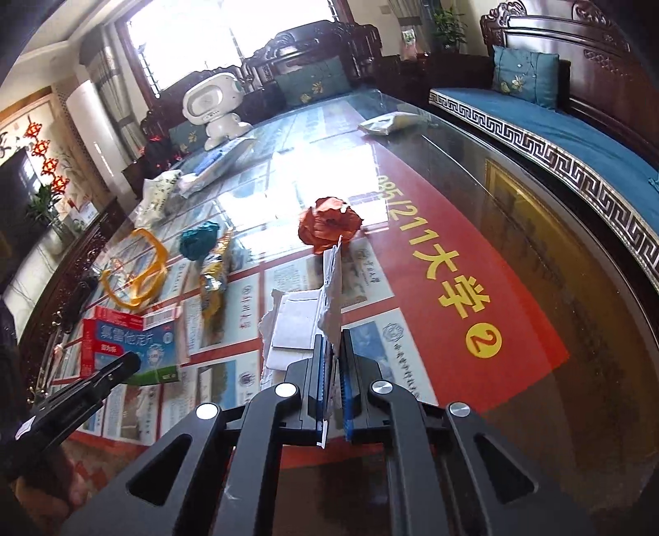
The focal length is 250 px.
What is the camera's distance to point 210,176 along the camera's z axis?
18.41 inches

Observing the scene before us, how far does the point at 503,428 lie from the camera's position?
9.2cm

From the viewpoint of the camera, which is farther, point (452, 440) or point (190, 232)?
point (190, 232)

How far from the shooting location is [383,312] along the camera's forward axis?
16.6cm

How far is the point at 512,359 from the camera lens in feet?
0.374

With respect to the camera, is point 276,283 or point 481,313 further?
point 276,283

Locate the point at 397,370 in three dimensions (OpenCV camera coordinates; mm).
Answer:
(40, 54, 136)

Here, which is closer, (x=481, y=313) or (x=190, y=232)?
(x=481, y=313)

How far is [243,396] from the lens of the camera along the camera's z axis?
0.150 metres

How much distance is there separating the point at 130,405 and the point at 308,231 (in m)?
0.238

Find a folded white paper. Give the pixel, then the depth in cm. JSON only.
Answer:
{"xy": [292, 325], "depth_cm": 14.2}

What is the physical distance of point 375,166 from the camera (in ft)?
1.029

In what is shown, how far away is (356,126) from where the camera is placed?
48.5cm

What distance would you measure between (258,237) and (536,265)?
0.271 metres

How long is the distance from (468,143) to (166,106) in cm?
239.6

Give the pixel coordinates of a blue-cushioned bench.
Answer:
(577, 136)

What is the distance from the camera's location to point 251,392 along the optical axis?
0.151m

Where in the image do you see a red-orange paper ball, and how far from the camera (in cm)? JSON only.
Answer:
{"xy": [329, 222], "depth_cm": 20.0}

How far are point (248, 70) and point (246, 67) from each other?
3.2 centimetres

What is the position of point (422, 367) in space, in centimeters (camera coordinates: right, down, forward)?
(5.5, 5.3, 13.2)
